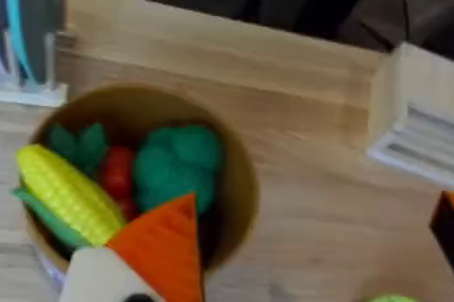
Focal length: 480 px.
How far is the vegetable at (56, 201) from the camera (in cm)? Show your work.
True size ≈ 3.1 cm
Edge pixels: (41, 217), (83, 175)
Size in the image = √((83 − 41)² + (217 − 175)²) = 59 px
Distance from the camera = focal length × true size / size in the image = 480 × 3.1 / 59 = 25.2 cm
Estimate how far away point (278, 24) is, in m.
1.82
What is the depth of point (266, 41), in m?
0.50
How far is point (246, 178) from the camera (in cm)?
30.4
